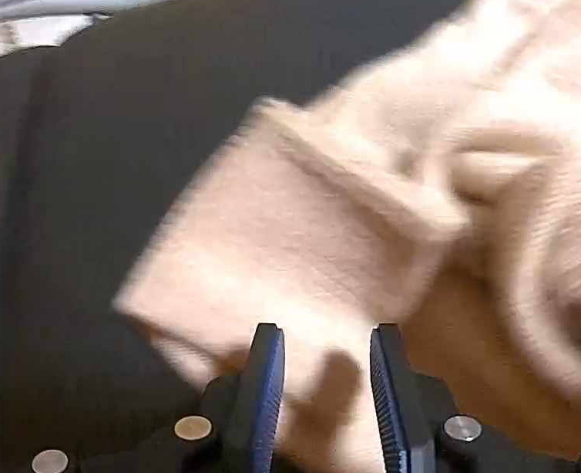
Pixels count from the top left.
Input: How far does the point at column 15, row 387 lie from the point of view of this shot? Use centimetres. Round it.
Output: approx. 18 centimetres
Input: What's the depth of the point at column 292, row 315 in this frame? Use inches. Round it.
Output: approx. 6 inches
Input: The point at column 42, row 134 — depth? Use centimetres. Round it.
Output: approx. 27 centimetres
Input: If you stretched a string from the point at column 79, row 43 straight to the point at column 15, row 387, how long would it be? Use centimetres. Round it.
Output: approx. 27 centimetres
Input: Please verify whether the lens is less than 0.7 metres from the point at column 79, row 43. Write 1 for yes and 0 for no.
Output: 1
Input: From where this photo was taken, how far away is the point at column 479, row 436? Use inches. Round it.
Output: approx. 3 inches
